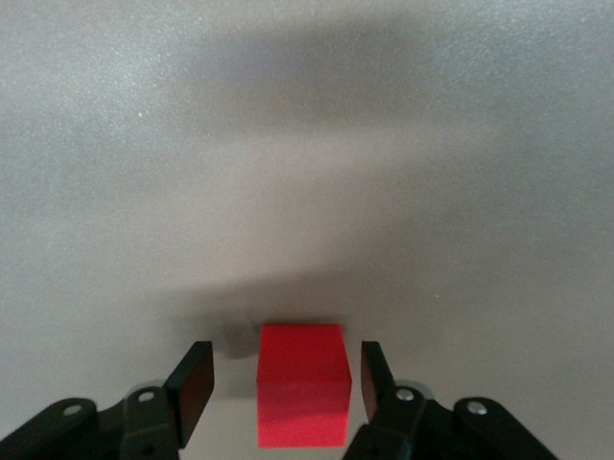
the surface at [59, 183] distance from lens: 14cm
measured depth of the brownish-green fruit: Not found
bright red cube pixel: [302, 383]
